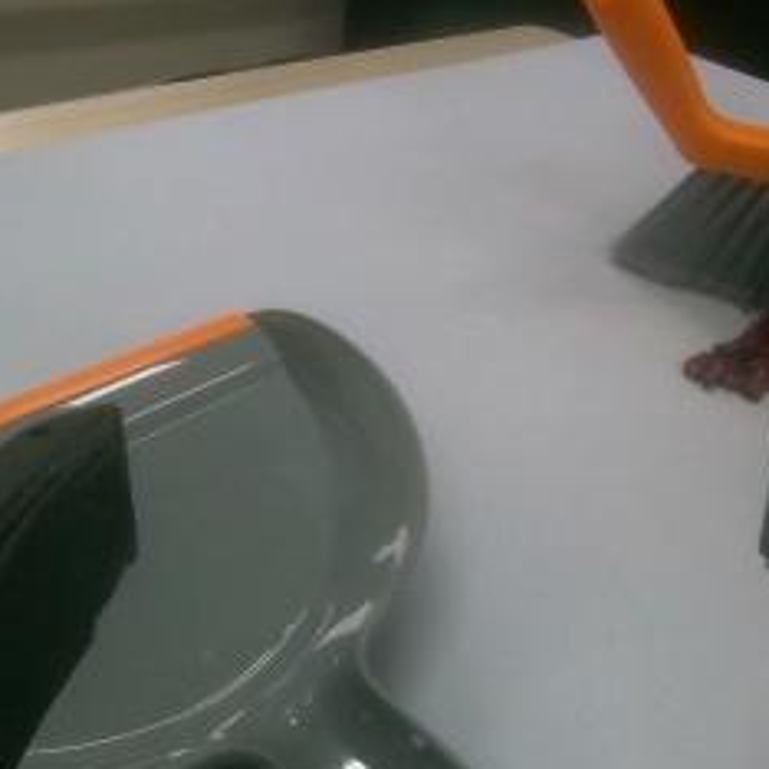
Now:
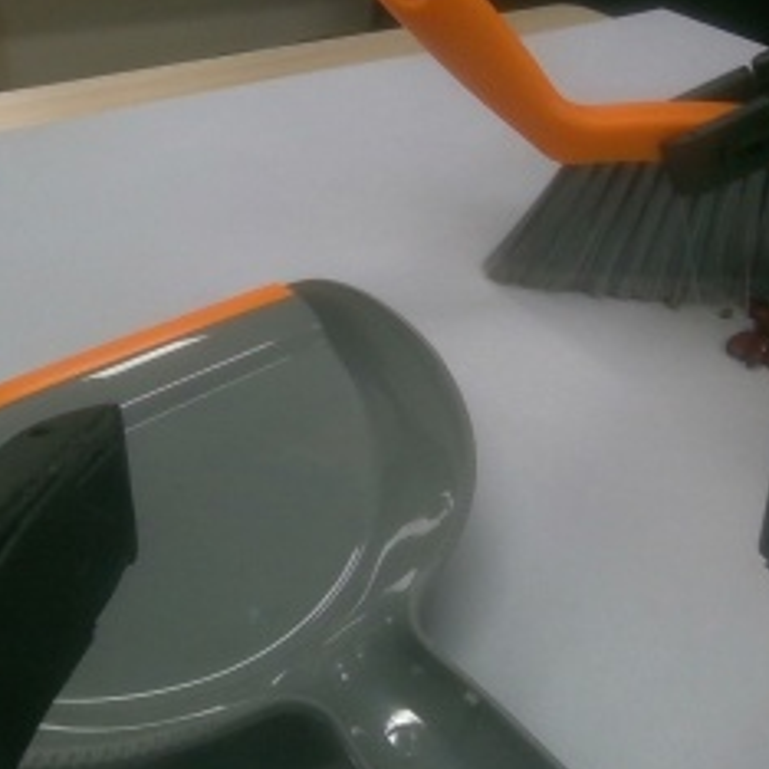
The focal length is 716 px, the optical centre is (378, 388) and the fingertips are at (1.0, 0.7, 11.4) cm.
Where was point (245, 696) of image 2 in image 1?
[192, 744]
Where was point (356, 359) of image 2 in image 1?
[314, 389]
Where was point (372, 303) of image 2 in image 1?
[331, 335]
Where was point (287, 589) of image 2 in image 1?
[240, 631]
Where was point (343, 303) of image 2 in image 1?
[303, 334]
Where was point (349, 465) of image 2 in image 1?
[307, 498]
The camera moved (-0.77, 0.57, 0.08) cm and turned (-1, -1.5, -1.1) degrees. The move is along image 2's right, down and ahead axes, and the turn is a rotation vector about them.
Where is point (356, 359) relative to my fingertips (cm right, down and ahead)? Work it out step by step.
In image 1: (314, 389)
Lens distortion: small
Corrected for the turn = (314, 389) rotated by (1, 1.5, 1.1) degrees = (333, 375)
Parallax in x = 333 − 356 = -23 px
Pixels from centre = 333 − 378 = -45 px
Depth = (focal length × move right − pixels from centre × move ahead) / parallax = (716 × (-0.77) − (-45) × 0.08) / (-23) = (-551.32 − (-3.6)) / (-23) = -547.72 / (-23) = 23.8 cm
Right of the camera = (x − centre x) × depth / focal length = (356 − 378) × 23.8 / 716 = -0.7 cm
Down from the camera = (y − centre y) × depth / focal length = (359 − 388) × 23.8 / 716 = -1.0 cm
Offset = (right, down, depth) − fingertips = (-0.7, -1.0, 23.8) − (1.0, 0.7, 11.4) = (-1.7, -1.7, 12.4) cm
Would the fingertips close on that exact spot? no
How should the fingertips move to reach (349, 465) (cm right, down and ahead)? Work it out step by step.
In image 1: (307, 498)
Lens distortion: small
Corrected for the turn = (307, 498) rotated by (1, 1.5, 1.1) degrees = (324, 484)
Parallax in x = 324 − 349 = -25 px
Pixels from centre = 324 − 378 = -54 px
Depth = (focal length × move right − pixels from centre × move ahead) / parallax = (716 × (-0.77) − (-54) × 0.08) / (-25) = (-551.32 − (-4.32)) / (-25) = -547 / (-25) = 21.9 cm
Right of the camera = (x − centre x) × depth / focal length = (349 − 378) × 21.9 / 716 = -0.9 cm
Down from the camera = (y − centre y) × depth / focal length = (465 − 388) × 21.9 / 716 = 2.4 cm
Offset = (right, down, depth) − fingertips = (-0.9, 2.4, 21.9) − (1.0, 0.7, 11.4) = (-1.9, 1.7, 10.5) cm
Would the fingertips close on that exact spot? no
